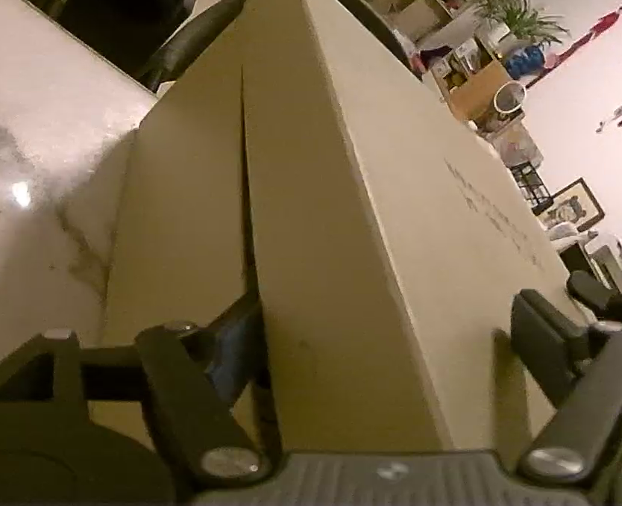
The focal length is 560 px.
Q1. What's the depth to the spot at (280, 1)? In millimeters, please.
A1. I'd say 245 mm.

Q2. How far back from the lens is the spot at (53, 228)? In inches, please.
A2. Somewhere near 10.4 in.

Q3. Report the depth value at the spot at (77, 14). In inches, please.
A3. Close to 29.5 in.

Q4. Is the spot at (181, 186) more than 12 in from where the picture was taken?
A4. no

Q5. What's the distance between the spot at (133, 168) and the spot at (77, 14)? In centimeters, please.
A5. I get 59.6 cm.

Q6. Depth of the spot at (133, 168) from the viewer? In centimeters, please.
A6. I'd say 31.1 cm.

